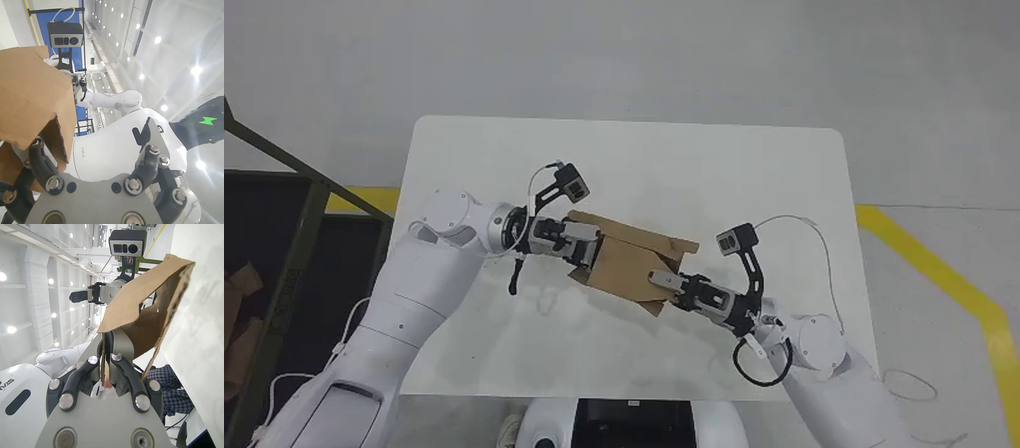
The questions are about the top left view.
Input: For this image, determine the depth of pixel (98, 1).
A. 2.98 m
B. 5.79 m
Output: B
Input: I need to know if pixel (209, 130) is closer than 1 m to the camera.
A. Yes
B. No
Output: A
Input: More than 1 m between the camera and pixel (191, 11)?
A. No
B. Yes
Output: B
